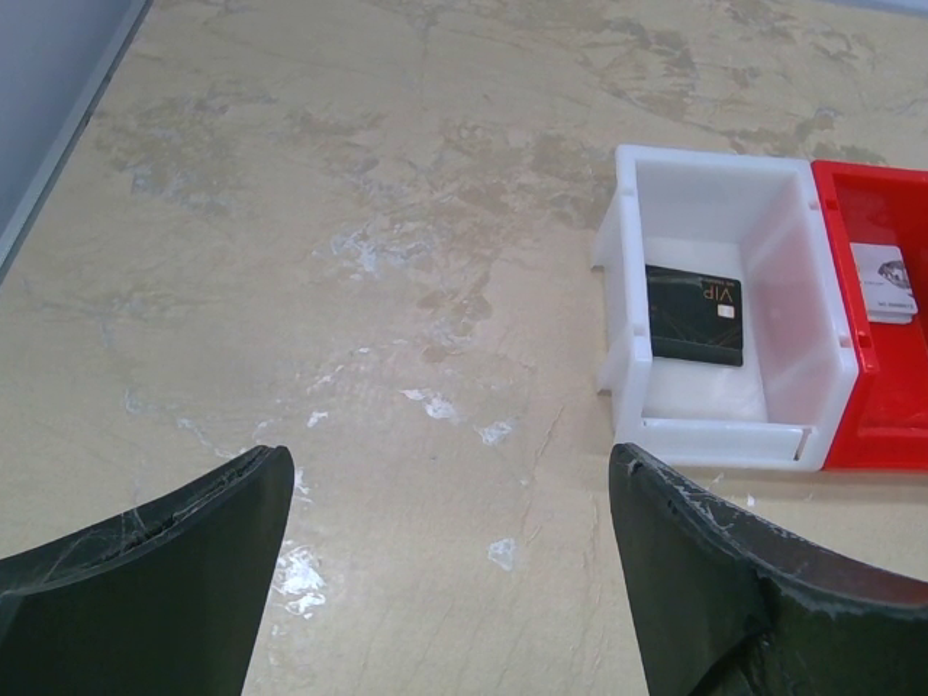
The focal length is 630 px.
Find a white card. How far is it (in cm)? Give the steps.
Pixel: (883, 280)
Edge pixels: (876, 244), (895, 322)
Span in pixels = √((895 − 876)² + (322 − 244)²) = 80 px
Real span ≈ 5.8 cm
Depth = focal length × real span ÷ span in pixels = 630 × 5.8 ÷ 80 = 45.7 cm
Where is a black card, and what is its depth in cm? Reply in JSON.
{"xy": [692, 311], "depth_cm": 41.0}
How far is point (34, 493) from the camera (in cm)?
34.1
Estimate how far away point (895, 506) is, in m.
0.373
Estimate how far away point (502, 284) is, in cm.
41.6
